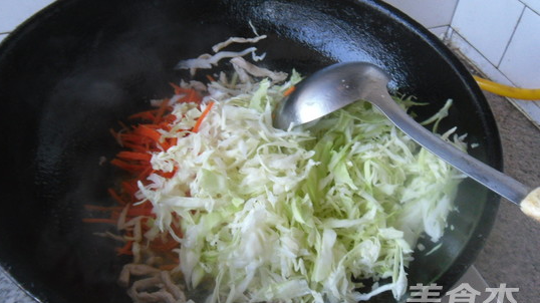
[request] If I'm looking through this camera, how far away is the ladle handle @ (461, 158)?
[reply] 43.3 centimetres
